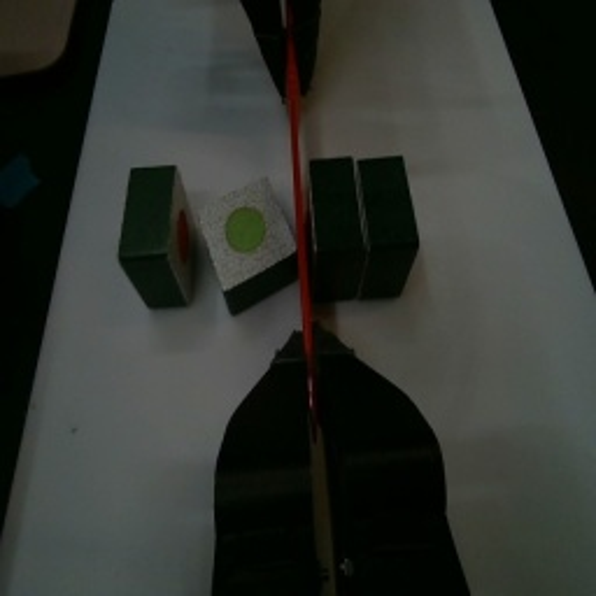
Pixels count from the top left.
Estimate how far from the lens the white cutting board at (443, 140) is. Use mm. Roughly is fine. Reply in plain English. The white cutting board at (443, 140) is at a depth of 176 millimetres.
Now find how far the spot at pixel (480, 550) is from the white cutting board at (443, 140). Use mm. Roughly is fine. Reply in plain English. The spot at pixel (480, 550) lies at a distance from the white cutting board at (443, 140) of about 135 millimetres.
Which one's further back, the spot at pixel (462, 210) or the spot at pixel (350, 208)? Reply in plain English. In terms of distance to the camera, between the spot at pixel (462, 210) and the spot at pixel (350, 208) the larger belongs to the spot at pixel (462, 210).
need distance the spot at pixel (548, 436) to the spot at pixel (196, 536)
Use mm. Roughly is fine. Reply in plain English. A straight line from the spot at pixel (548, 436) to the spot at pixel (196, 536) would be 130 millimetres long.
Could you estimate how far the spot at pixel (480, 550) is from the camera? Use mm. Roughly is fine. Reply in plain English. In camera coordinates, the spot at pixel (480, 550) has a depth of 120 millimetres.
